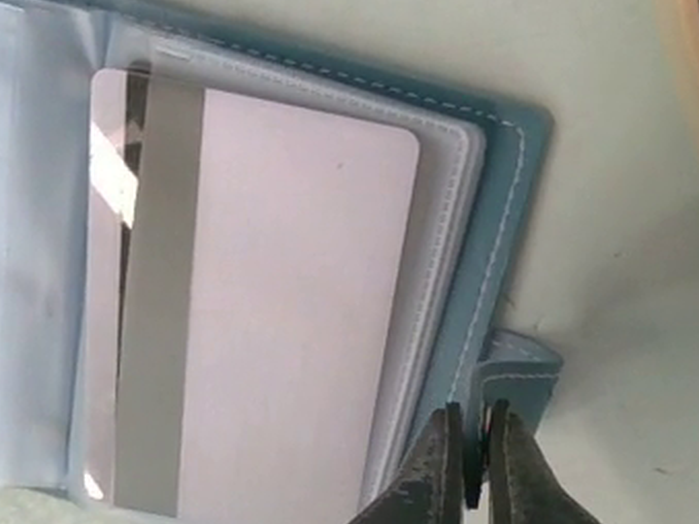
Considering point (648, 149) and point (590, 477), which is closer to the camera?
point (648, 149)

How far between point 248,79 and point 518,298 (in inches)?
2.40

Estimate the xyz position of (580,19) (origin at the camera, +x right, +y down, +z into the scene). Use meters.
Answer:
(0.038, -0.040, 0.146)

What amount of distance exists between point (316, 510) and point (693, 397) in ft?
0.253

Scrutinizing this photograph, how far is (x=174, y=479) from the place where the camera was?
177 mm

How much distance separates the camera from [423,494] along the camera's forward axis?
10.3cm

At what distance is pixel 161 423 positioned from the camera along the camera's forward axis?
0.172 metres

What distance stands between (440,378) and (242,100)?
62 millimetres

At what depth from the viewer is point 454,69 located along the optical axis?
0.152 metres

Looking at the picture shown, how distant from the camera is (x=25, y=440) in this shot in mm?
183

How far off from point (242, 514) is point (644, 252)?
0.093 meters

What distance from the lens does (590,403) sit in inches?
6.63

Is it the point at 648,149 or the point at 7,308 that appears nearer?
the point at 648,149

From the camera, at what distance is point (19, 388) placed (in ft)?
0.585

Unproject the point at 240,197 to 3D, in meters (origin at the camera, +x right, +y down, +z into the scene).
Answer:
(-0.017, -0.011, 0.154)

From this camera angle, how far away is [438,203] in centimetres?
15.8
